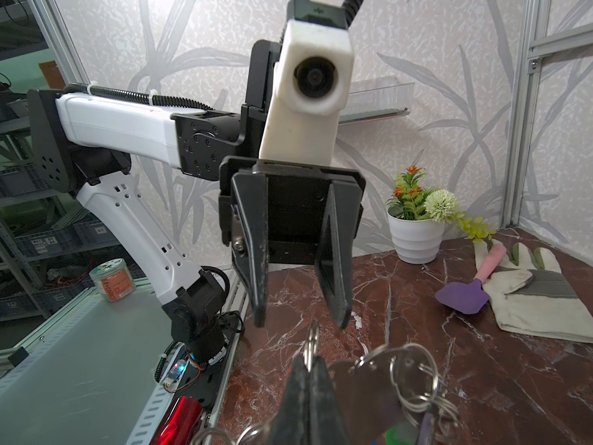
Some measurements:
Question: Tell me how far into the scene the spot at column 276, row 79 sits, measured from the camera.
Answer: About 5.5 inches.

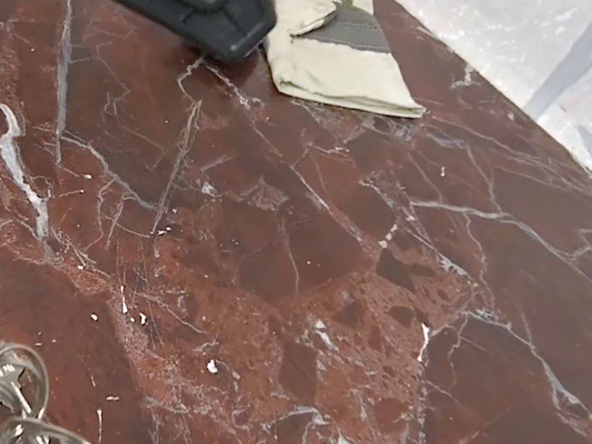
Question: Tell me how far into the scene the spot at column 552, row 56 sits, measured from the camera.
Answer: About 24.8 inches.

